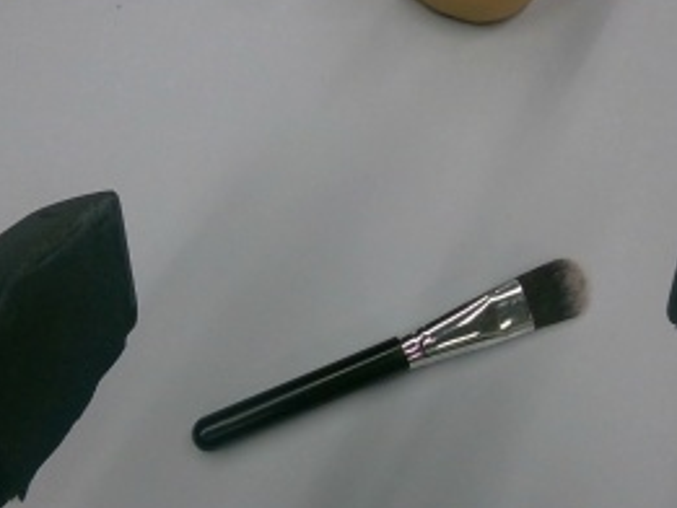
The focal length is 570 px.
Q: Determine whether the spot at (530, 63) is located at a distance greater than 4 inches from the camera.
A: Yes
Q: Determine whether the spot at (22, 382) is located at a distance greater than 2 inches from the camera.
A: Yes
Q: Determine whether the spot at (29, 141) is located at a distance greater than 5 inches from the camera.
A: Yes
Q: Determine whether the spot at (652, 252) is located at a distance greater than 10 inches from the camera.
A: No
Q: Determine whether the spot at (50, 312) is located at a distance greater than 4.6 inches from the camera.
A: No
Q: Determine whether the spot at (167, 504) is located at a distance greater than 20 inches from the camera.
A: No
